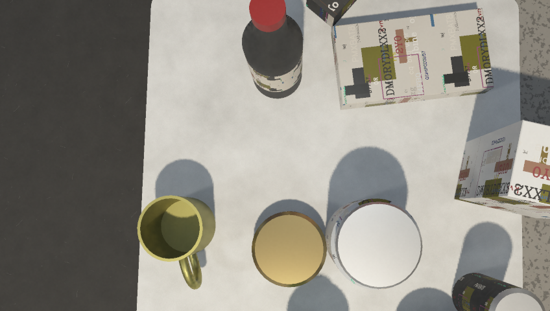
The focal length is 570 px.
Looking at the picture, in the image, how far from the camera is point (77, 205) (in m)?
1.525

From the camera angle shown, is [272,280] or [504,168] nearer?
[504,168]

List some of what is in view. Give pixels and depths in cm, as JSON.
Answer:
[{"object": "mug", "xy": [177, 232], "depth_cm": 67.4}, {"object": "can", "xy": [288, 249], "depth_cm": 63.6}, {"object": "box", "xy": [412, 59], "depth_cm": 65.2}, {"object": "jar", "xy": [374, 243], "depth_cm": 53.2}]

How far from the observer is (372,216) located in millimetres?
534

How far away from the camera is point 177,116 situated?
27.21 inches

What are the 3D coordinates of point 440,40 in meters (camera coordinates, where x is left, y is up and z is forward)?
(-0.191, 0.132, 0.653)

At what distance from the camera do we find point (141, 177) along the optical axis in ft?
5.004

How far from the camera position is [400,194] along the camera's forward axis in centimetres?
67.2

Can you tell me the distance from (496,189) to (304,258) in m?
0.219

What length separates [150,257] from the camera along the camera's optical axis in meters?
0.677

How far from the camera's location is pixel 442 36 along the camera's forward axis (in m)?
0.653

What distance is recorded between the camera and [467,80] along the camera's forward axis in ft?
2.123

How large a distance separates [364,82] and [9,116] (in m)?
1.228

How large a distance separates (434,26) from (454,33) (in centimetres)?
2.5

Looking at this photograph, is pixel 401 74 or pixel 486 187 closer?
pixel 486 187

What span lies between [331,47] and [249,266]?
0.925 ft

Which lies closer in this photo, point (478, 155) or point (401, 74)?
point (478, 155)

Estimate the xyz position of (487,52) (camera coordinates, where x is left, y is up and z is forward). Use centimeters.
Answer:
(-24.3, 11.8, 64.9)
